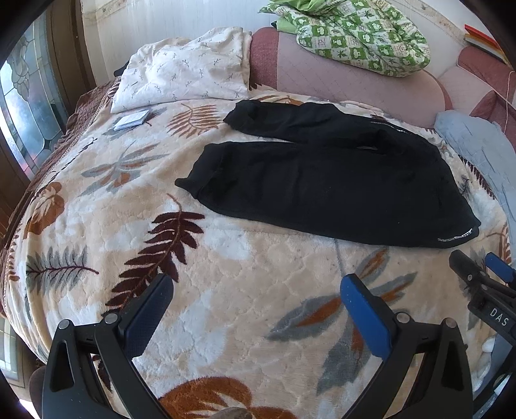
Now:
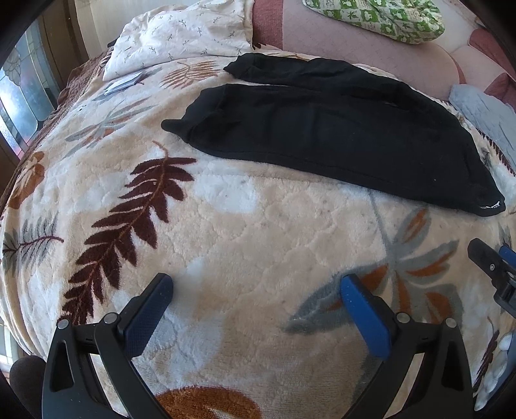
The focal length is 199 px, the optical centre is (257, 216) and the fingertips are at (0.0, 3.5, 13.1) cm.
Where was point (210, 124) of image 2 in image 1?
[214, 185]
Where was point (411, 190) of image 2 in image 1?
[373, 235]
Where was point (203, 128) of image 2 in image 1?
[209, 190]
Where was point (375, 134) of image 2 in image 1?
[349, 186]
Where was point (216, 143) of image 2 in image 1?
[219, 202]
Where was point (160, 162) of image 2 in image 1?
[176, 216]
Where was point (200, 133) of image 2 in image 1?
[206, 193]
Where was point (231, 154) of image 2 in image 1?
[230, 213]
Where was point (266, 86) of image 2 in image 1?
[259, 143]
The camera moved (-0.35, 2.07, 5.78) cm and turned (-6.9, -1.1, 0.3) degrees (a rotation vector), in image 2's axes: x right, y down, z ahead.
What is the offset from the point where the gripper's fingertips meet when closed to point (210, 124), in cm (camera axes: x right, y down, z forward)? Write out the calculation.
In image 1: (214, 185)
Lens distortion: too large to triangulate
Estimated depth ≈ 16.6 cm
Right of the camera ≈ -4.3 cm
Down from the camera ≈ -8.6 cm
Offset = (right, down, depth) - fingertips = (-4.3, -8.6, 16.6) - (0.0, 3.5, 13.1) = (-4.3, -12.1, 3.5) cm
Is that point where the fingertips would close? no
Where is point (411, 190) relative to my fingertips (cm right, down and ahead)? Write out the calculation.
In image 1: (373, 235)
Lens distortion: too large to triangulate
Estimated depth ≈ 13.6 cm
Right of the camera ≈ 13.6 cm
Down from the camera ≈ -2.4 cm
Offset = (right, down, depth) - fingertips = (13.6, -2.4, 13.6) - (0.0, 3.5, 13.1) = (13.6, -5.9, 0.5) cm
Is that point where the fingertips would close? no
